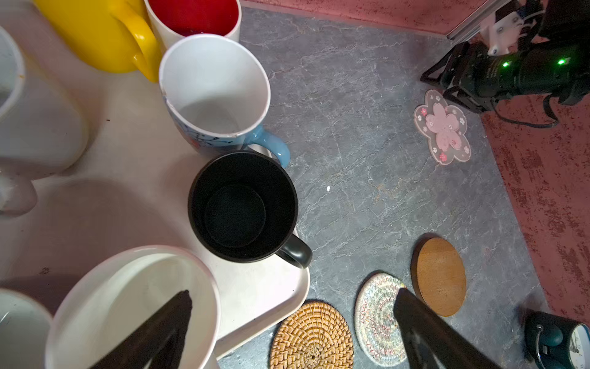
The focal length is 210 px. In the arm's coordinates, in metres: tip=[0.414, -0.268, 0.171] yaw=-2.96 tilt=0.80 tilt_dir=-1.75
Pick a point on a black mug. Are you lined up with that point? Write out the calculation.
Black mug: pixel (242, 195)
Going straight down, the gripper lands at: (243, 268)
Gap right in the picture ≈ -0.005 m
Gap up in the picture ≈ 0.077 m
Picture right, in the arm's axes = (cos(yaw), sin(yaw)) = (cos(-2.96), sin(-2.96)) = (-0.984, -0.181)
Picture up, in the arm's axes = (-sin(yaw), cos(yaw)) = (0.181, -0.984)
Move = gap right × picture right + gap up × picture up = -0.005 × (-0.984, -0.181) + 0.077 × (0.181, -0.984) = (0.019, -0.075) m
New position = tip + move = (0.414, -0.268) + (0.019, -0.075) = (0.433, -0.343) m
Distance to move = √(0.019² + (-0.075)²) = 0.077 m
Lined up (within 0.02 m)? 0.077 ≥ 0.02, so no
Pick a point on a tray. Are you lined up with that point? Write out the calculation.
Tray: pixel (109, 206)
Going straight down, the gripper lands at: (243, 268)
Gap right in the picture ≈ -0.132 m
Gap up in the picture ≈ 0.060 m
Picture right, in the arm's axes = (cos(yaw), sin(yaw)) = (cos(-2.96), sin(-2.96)) = (-0.984, -0.181)
Picture up, in the arm's axes = (-sin(yaw), cos(yaw)) = (0.181, -0.984)
Move = gap right × picture right + gap up × picture up = -0.132 × (-0.984, -0.181) + 0.060 × (0.181, -0.984) = (0.141, -0.035) m
New position = tip + move = (0.414, -0.268) + (0.141, -0.035) = (0.555, -0.303) m
Distance to move = √(0.141² + (-0.035)²) = 0.145 m
Lined up (within 0.02 m)? 0.145 ≥ 0.02, so no
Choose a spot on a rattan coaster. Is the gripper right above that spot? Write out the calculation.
Rattan coaster: pixel (312, 343)
Going straight down, the gripper lands at: (243, 268)
Gap right in the picture ≈ 0.085 m
Gap up in the picture ≈ -0.081 m
Picture right, in the arm's axes = (cos(yaw), sin(yaw)) = (cos(-2.96), sin(-2.96)) = (-0.984, -0.181)
Picture up, in the arm's axes = (-sin(yaw), cos(yaw)) = (0.181, -0.984)
Move = gap right × picture right + gap up × picture up = 0.085 × (-0.984, -0.181) + (-0.081) × (0.181, -0.984) = (-0.098, 0.064) m
New position = tip + move = (0.414, -0.268) + (-0.098, 0.064) = (0.316, -0.204) m
Distance to move = √((-0.098)² + 0.064²) = 0.117 m
Lined up (within 0.02 m)? 0.117 ≥ 0.02, so no
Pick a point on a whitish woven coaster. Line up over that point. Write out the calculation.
Whitish woven coaster: pixel (375, 323)
Going straight down, the gripper lands at: (243, 268)
Gap right in the picture ≈ 0.177 m
Gap up in the picture ≈ -0.071 m
Picture right, in the arm's axes = (cos(yaw), sin(yaw)) = (cos(-2.96), sin(-2.96)) = (-0.984, -0.181)
Picture up, in the arm's axes = (-sin(yaw), cos(yaw)) = (0.181, -0.984)
Move = gap right × picture right + gap up × picture up = 0.177 × (-0.984, -0.181) + (-0.071) × (0.181, -0.984) = (-0.187, 0.038) m
New position = tip + move = (0.414, -0.268) + (-0.187, 0.038) = (0.227, -0.230) m
Distance to move = √((-0.187)² + 0.038²) = 0.191 m
Already lined up (within 0.02 m)? 0.191 ≥ 0.02, so no
